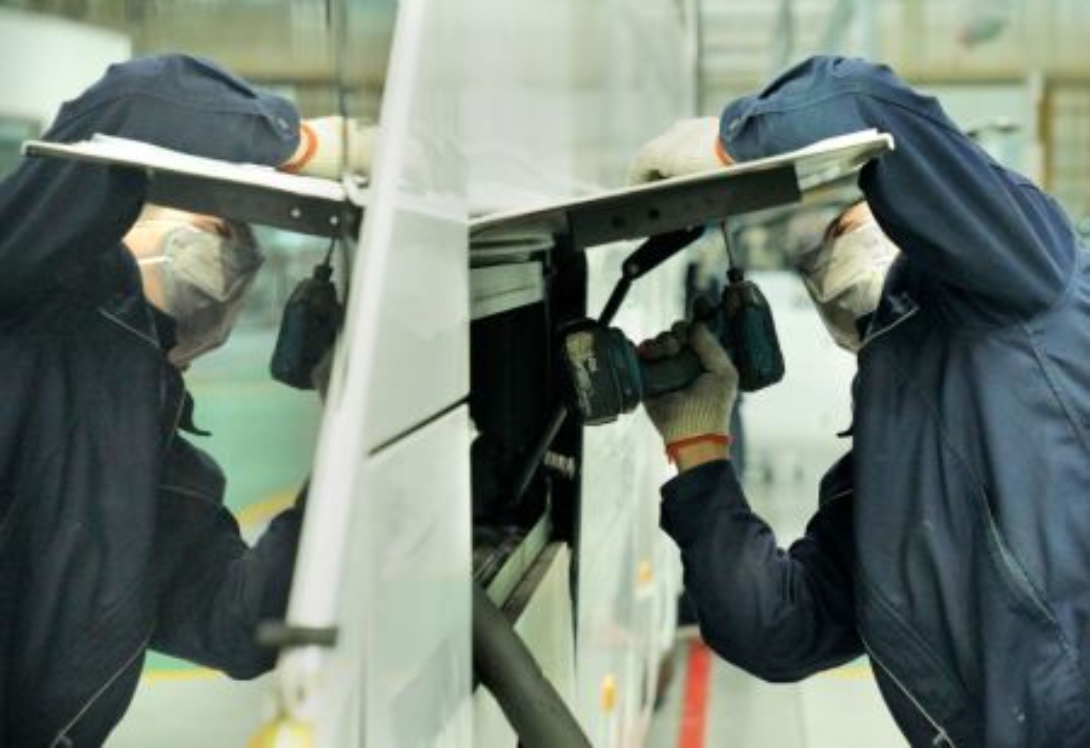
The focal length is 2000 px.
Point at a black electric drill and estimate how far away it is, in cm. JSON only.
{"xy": [640, 378], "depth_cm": 230.9}
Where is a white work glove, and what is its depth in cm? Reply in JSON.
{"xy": [696, 395], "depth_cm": 238.0}
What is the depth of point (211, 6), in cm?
157.9
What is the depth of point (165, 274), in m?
1.59
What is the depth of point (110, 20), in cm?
152.5
